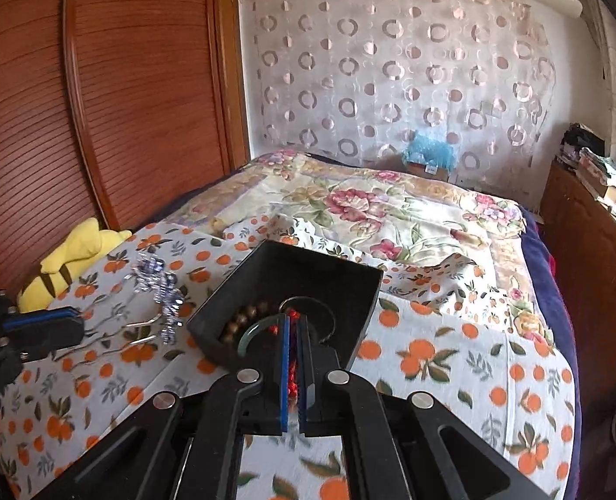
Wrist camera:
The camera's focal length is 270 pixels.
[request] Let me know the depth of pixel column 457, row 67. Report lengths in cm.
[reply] around 127.8 centimeters
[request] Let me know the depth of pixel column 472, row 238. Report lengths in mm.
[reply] around 865 millimeters
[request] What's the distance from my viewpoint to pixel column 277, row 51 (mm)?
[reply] around 1670 millimeters
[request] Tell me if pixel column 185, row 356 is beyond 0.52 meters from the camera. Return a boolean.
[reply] false
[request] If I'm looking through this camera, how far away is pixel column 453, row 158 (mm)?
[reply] around 1626 millimeters
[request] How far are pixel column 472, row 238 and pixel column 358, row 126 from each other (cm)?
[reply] around 132.9 centimeters
